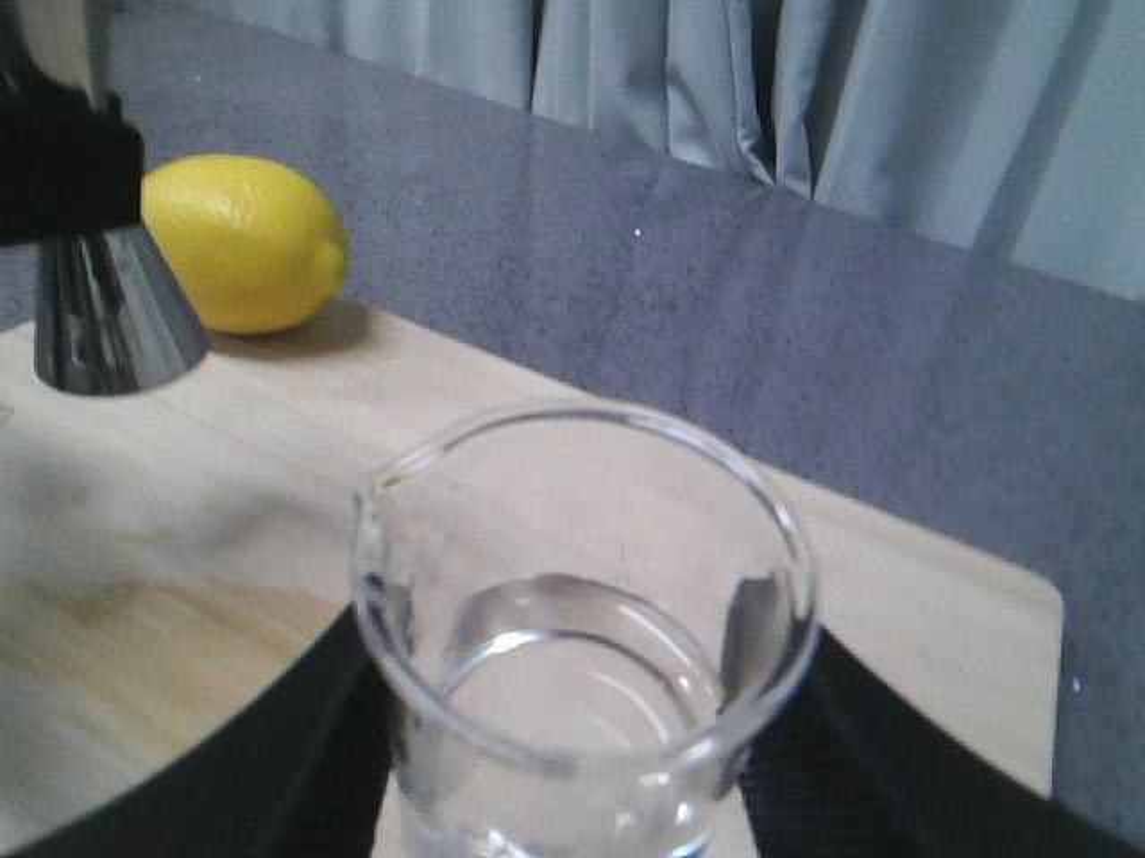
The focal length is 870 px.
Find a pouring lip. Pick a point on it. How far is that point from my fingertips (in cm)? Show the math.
Where the fingertips would meet: pixel (584, 648), depth ≈ 11.7 cm
Pouring lip: pixel (721, 737), depth ≈ 8.7 cm
Forward = object depth − fingertip depth = 8.7 − 11.7 = -3.0 cm
Right of the fingertips ≈ 1.3 cm
Down from the fingertips ≈ 0.1 cm
Total distance = √(forward² + right² + down²) = √((-3.0)² + 1.3² + 0.1²) = 3.3 cm
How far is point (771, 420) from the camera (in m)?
0.378
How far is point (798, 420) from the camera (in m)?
0.380
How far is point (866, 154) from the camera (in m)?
0.565
